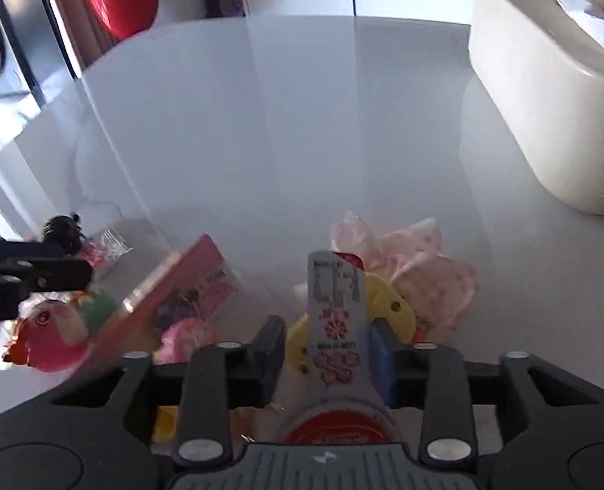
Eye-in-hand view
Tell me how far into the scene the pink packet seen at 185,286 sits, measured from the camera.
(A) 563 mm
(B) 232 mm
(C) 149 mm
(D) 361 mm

(B) 232 mm

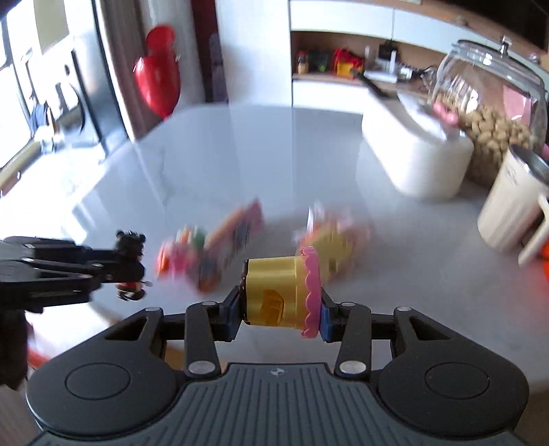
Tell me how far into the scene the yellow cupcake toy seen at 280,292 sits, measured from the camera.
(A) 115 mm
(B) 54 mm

(A) 115 mm

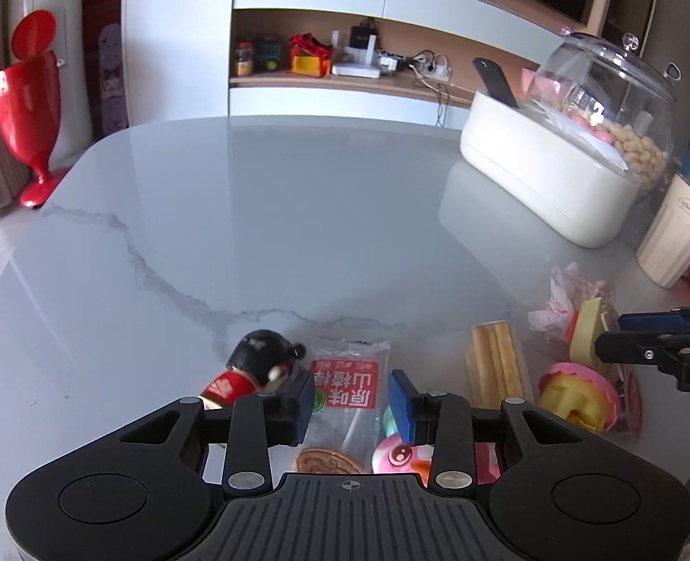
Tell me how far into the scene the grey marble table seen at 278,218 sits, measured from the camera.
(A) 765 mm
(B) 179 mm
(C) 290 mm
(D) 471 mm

(C) 290 mm

